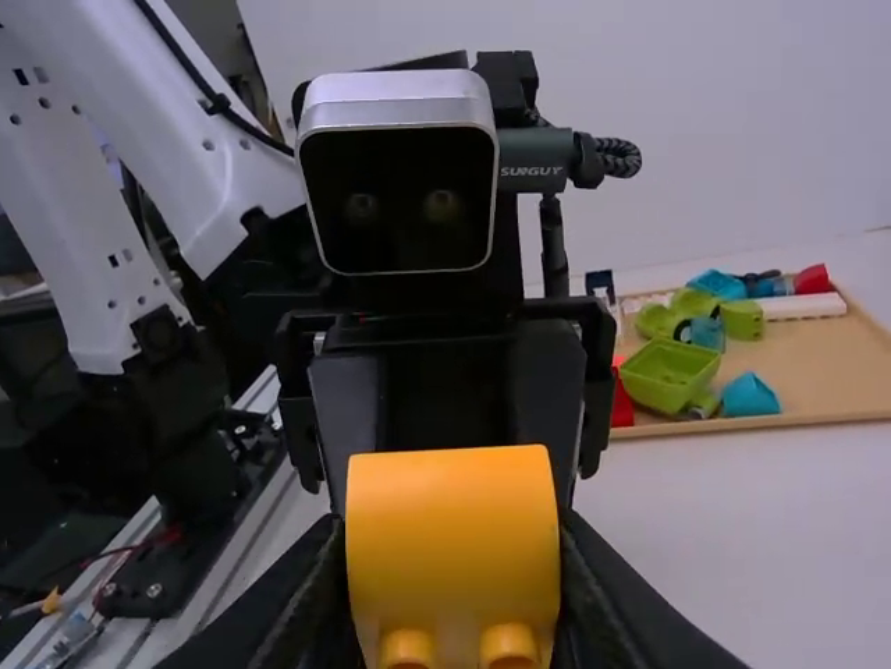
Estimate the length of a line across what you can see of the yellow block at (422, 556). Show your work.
Physical span ≈ 3.2 cm
Edges: (347, 556), (558, 556)
Apparent span = 558 - 347 = 211 px
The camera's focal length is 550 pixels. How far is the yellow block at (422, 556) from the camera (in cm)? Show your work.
Distance from the camera = focal length * physical span / apparent span = 550 * 3.2 / 211 = 8.3 cm
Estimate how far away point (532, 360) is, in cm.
13.9
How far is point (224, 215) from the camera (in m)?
0.239
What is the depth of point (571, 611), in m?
0.080
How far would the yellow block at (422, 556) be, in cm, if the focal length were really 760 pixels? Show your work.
Distance from the camera = focal length * physical span / apparent span = 760 * 3.2 / 211 = 11.5 cm
